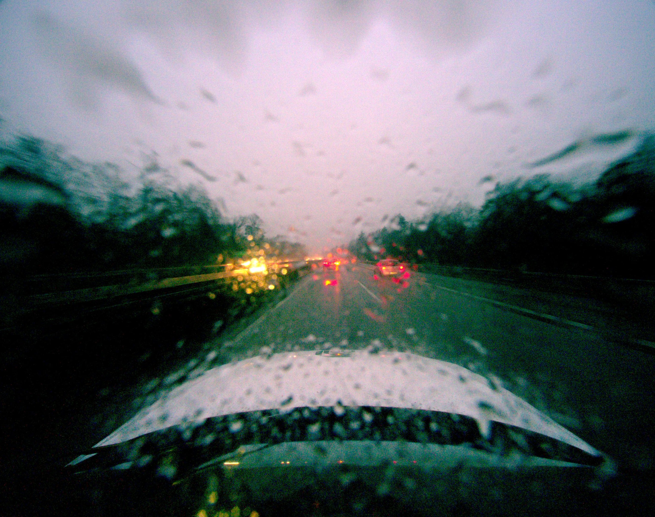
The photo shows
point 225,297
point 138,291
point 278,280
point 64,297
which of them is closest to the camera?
point 64,297

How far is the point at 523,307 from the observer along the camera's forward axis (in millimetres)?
7168

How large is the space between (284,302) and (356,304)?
2.66m

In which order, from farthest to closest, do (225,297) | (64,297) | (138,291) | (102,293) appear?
1. (225,297)
2. (138,291)
3. (102,293)
4. (64,297)

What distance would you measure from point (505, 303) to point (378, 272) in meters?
8.78

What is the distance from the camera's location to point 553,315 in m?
6.24

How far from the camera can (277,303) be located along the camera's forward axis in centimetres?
849

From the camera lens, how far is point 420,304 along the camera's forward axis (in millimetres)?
7839

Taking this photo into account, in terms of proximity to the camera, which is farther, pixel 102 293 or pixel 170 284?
pixel 170 284

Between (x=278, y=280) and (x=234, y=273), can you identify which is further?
(x=278, y=280)

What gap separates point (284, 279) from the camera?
13896mm

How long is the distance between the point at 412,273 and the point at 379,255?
2.39 metres

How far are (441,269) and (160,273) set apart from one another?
23002 mm

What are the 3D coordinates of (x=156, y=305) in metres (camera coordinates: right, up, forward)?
(-3.68, -1.00, 5.14)

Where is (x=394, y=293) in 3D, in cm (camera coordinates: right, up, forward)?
(413, -235, 1610)

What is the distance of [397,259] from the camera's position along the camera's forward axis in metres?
16.2

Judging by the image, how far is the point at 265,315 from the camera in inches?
264

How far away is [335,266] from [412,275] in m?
11.1

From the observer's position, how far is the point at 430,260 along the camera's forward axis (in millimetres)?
23820

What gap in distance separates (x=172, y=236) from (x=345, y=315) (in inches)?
2021

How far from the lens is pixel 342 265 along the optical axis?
2593cm

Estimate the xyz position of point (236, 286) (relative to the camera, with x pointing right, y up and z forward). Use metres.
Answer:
(-3.57, -1.09, 9.12)
